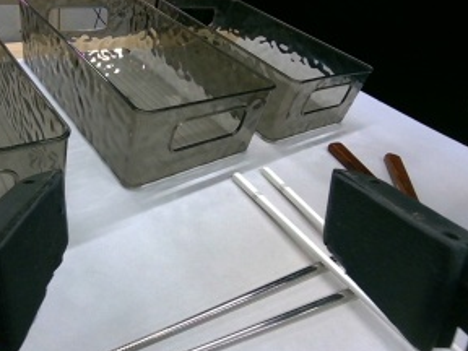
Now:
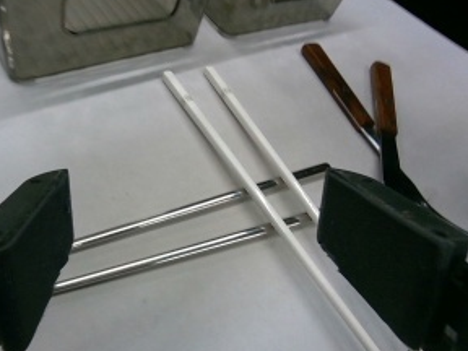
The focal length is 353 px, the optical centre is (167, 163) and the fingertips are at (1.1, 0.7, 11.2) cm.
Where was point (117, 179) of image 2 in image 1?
[223, 260]
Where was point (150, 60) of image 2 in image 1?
[219, 165]
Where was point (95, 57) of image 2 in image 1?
[182, 166]
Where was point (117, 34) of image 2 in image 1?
[200, 148]
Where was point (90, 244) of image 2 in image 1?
[217, 313]
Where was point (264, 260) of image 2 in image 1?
[350, 320]
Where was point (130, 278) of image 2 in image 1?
[256, 338]
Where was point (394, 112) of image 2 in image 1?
[414, 194]
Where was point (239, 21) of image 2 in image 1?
[278, 130]
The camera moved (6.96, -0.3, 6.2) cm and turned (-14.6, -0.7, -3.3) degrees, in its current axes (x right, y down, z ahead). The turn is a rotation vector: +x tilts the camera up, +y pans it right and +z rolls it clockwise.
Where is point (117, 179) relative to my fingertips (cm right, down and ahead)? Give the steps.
In image 1: (223, 260)
Lens distortion: small
Corrected for the turn = (223, 260) rotated by (14.6, 0.7, 3.3) degrees = (222, 171)
Parallax in x = 222 - 117 = 105 px
Pixels from centre = 222 - 167 = 55 px
Depth = (focal length * move right - pixels from centre * move ahead) / parallax = (353 * 6.96 - 55 * 6.2) / 105 = (2456.88 - 341) / 105 = 2115.88 / 105 = 20.2 cm
Right of the camera = (x - centre x) * depth / focal length = (117 - 167) * 20.2 / 353 = -2.9 cm
Down from the camera = (y - centre y) * depth / focal length = (179 - 163) * 20.2 / 353 = 0.9 cm
From the fingertips = (right, down, depth) - fingertips = (-2.9, 0.9, 20.2) - (1.1, 0.7, 11.2) = (-4.0, 0.2, 9.0) cm
Between the fingers? no
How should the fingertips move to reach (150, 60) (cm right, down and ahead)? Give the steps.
In image 1: (219, 165)
Lens distortion: small
Corrected for the turn = (219, 165) rotated by (14.6, 0.7, 3.3) degrees = (228, 76)
Parallax in x = 228 - 150 = 78 px
Pixels from centre = 228 - 167 = 61 px
Depth = (focal length * move right - pixels from centre * move ahead) / parallax = (353 * 6.96 - 61 * 6.2) / 78 = (2456.88 - 378.2) / 78 = 2078.68 / 78 = 26.6 cm
Right of the camera = (x - centre x) * depth / focal length = (150 - 167) * 26.6 / 353 = -1.3 cm
Down from the camera = (y - centre y) * depth / focal length = (60 - 163) * 26.6 / 353 = -7.8 cm
From the fingertips = (right, down, depth) - fingertips = (-1.3, -7.8, 26.6) - (1.1, 0.7, 11.2) = (-2.4, -8.5, 15.4) cm
Between the fingers? no
